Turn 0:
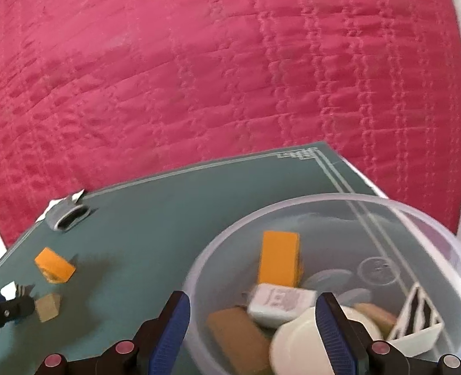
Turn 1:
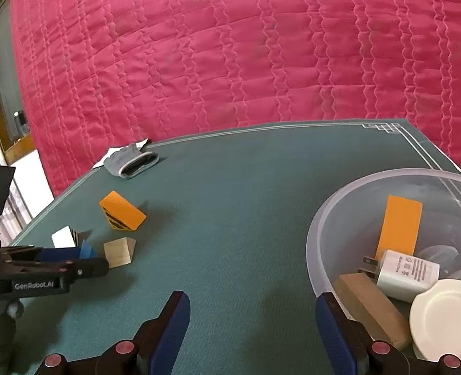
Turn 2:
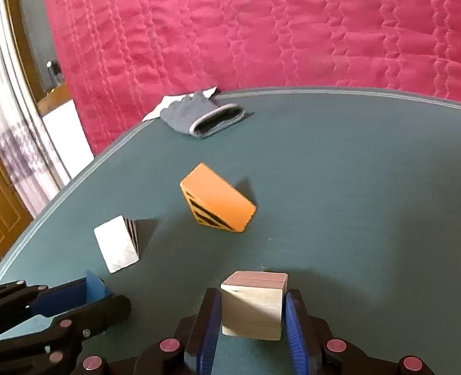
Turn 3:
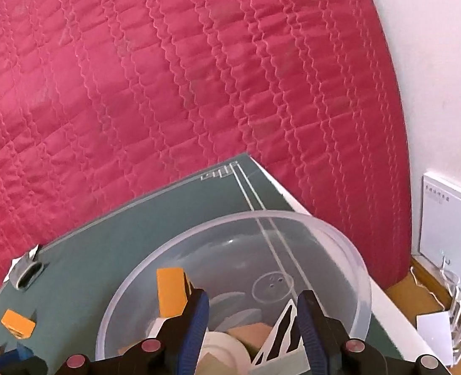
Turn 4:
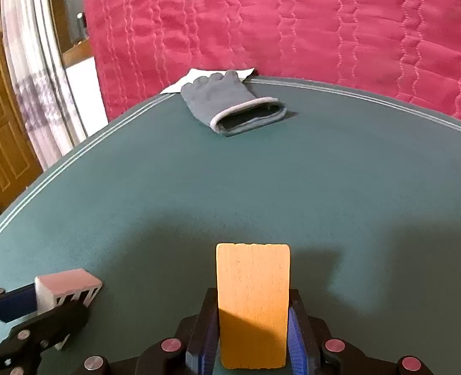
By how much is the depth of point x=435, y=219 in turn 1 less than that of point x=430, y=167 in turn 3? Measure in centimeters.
42.9 centimeters
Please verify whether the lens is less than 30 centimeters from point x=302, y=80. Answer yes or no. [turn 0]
no
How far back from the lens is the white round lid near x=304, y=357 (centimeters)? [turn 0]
11.9 centimeters
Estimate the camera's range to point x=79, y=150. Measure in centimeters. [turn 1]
75.9 centimeters
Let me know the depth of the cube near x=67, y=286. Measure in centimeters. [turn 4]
13.0 centimeters
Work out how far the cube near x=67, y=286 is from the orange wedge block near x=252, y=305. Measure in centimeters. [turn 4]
11.7 centimeters
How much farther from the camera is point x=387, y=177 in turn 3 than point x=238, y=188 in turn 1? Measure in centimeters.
35.6 centimeters
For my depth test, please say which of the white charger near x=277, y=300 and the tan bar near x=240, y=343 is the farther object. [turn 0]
the white charger
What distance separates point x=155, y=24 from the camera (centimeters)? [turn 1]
54.0 centimeters
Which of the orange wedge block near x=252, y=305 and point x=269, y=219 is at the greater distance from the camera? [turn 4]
point x=269, y=219
